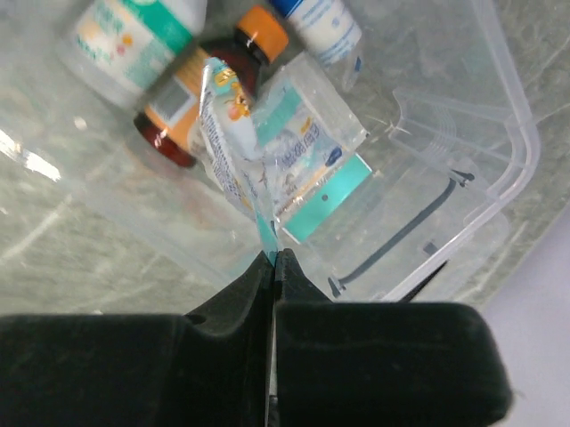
From this vantage point, how far off is the brown orange-capped bottle at (183,96), in centimetres?
About 19.2 cm
The box at (503,124) is how far from the camera, in centimetres?
About 17.7 cm
Find the real distance, not the image one, between the white green-labelled bottle at (134,31) and the surface at (372,99). Answer in centimetres.
About 17.4 cm
